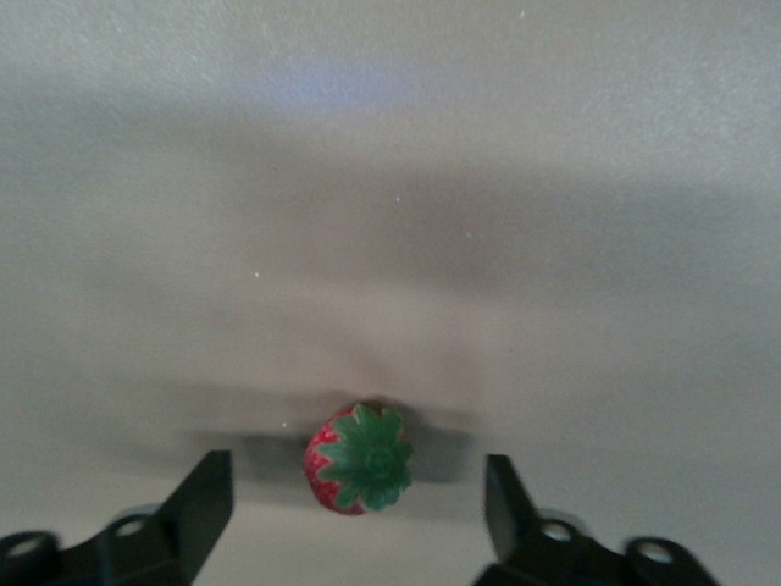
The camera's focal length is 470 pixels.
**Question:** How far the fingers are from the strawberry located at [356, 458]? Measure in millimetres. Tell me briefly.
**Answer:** Measured from the fingertips, the strawberry located at [356, 458] is 28 millimetres away.

